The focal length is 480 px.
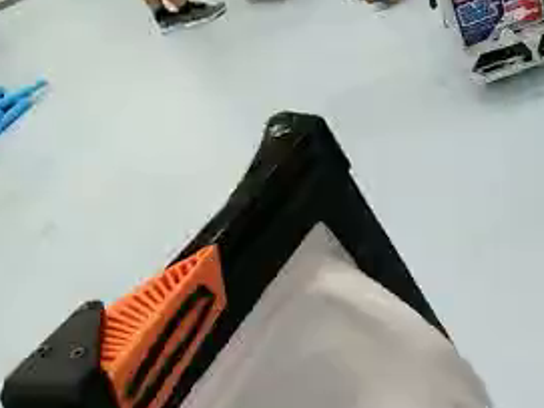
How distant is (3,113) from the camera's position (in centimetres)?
355.6

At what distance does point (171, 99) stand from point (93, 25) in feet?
8.269

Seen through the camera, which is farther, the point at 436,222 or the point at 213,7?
the point at 213,7

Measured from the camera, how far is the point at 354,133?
1.642 metres

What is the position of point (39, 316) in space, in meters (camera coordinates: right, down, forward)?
(-0.718, 0.351, 1.860)

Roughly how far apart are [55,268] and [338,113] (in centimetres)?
115.4

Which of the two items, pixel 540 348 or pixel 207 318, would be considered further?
pixel 540 348

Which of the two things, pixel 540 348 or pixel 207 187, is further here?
pixel 207 187

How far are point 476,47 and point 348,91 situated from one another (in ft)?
2.077

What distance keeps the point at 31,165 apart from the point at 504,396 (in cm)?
265.2

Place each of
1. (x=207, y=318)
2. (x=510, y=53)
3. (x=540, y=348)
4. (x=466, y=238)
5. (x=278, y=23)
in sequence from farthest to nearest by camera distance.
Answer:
1. (x=278, y=23)
2. (x=510, y=53)
3. (x=466, y=238)
4. (x=540, y=348)
5. (x=207, y=318)

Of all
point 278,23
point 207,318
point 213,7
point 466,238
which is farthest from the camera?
point 213,7

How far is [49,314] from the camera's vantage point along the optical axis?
1.839 meters

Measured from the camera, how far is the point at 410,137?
4.832 ft

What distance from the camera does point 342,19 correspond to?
2.325m

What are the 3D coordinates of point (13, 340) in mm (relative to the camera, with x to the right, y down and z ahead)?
(-782, 418, 1845)

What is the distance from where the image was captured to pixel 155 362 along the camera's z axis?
0.156m

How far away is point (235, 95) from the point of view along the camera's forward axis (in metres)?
2.301

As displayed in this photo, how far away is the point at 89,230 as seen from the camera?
2.102 metres

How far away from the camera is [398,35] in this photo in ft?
6.369

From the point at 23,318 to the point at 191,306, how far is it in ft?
6.271

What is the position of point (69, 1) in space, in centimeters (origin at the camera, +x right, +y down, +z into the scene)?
(-228.7, -238.2, 618.8)

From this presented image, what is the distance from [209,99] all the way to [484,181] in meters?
1.540
